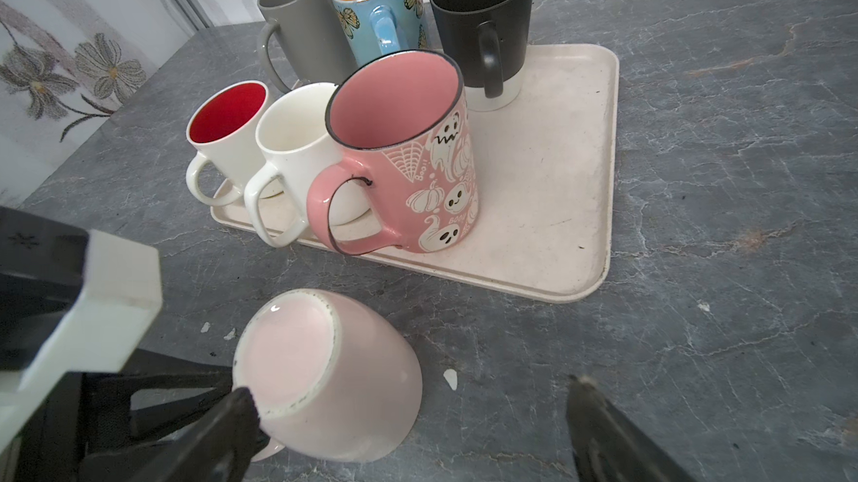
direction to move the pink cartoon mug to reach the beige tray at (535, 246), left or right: right
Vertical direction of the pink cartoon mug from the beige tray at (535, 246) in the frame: up
